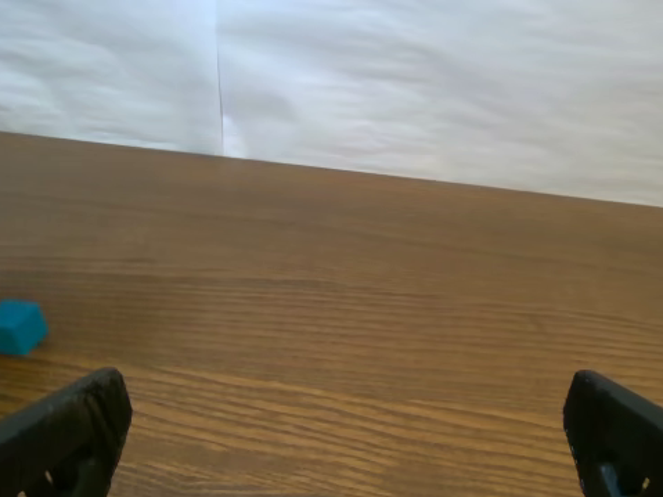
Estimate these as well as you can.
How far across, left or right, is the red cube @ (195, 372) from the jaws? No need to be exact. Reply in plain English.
No red cube in view, so I can't say.
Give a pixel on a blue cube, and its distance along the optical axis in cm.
(11, 327), 30 centimetres
